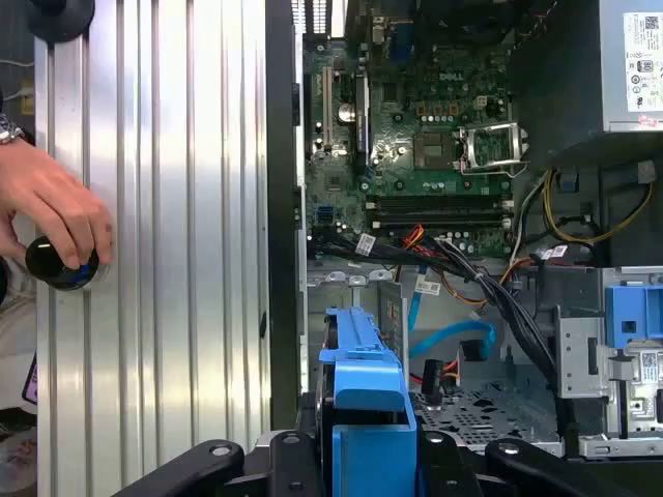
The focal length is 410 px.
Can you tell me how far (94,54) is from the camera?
1.540 feet

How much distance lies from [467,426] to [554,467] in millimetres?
294

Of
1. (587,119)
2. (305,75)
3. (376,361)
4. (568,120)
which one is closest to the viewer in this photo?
(376,361)

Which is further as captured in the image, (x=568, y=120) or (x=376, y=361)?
(x=568, y=120)

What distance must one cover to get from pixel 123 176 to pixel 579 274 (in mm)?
472

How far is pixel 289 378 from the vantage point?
0.29 meters

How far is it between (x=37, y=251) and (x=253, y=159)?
242 mm

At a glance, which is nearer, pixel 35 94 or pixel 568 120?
pixel 568 120

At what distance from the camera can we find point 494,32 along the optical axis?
1.282 ft

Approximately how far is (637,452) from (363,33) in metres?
0.45

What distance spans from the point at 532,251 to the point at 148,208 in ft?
1.44

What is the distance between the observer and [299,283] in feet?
0.97

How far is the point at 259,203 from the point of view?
18.63 inches

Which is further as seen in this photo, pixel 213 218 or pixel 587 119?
pixel 213 218

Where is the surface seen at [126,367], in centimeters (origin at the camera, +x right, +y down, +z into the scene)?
(-22.9, 13.0, 46.4)

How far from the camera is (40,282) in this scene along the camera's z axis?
462mm

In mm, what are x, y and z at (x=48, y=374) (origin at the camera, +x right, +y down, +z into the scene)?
(-317, 137, 459)

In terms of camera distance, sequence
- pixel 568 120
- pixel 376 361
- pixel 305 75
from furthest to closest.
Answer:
pixel 305 75 > pixel 568 120 > pixel 376 361

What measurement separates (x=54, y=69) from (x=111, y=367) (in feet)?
1.15

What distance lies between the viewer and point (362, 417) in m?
0.11

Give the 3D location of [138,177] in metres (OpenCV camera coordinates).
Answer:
(-0.218, -0.086, 0.467)

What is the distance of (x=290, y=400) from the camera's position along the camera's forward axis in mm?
290

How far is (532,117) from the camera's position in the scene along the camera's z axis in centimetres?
42.2
